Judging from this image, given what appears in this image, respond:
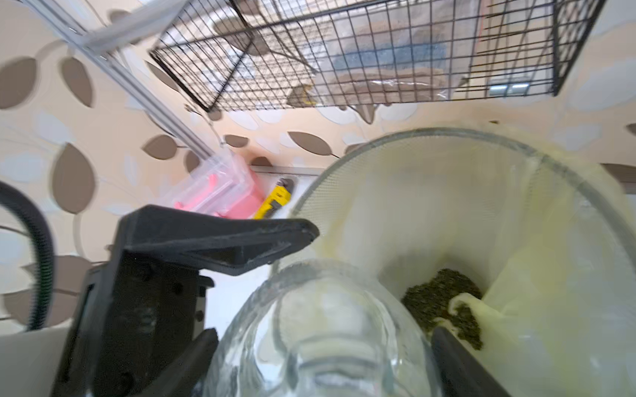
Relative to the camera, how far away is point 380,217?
0.341m

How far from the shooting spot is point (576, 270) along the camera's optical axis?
6.62 inches

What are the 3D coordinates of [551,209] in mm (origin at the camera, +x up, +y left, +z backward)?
(-8, -179, -189)

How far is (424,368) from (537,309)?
0.186 metres

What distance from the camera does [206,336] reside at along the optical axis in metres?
0.085

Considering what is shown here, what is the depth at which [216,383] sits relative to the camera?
0.073m

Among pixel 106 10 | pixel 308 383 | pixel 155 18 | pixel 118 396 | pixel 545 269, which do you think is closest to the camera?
pixel 308 383

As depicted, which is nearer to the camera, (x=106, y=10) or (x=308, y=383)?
(x=308, y=383)

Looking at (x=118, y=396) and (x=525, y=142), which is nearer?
(x=118, y=396)

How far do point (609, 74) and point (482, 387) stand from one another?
432mm

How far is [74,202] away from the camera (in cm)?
61.8

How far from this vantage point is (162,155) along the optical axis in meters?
0.780

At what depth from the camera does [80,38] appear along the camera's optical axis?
1.879 ft

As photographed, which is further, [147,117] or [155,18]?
[147,117]

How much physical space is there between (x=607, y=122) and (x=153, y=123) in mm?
984

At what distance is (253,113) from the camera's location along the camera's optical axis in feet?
1.987

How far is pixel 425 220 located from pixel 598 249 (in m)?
0.182

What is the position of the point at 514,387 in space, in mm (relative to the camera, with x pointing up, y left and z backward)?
(-143, -159, -198)

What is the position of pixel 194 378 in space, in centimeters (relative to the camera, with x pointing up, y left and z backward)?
(-5.1, 3.8, -7.6)

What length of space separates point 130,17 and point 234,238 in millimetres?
545

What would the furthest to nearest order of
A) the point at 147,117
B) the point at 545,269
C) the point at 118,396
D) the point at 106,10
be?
the point at 147,117, the point at 106,10, the point at 545,269, the point at 118,396

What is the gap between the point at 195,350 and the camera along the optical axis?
8.0 centimetres

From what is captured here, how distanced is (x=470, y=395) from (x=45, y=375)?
0.159 metres
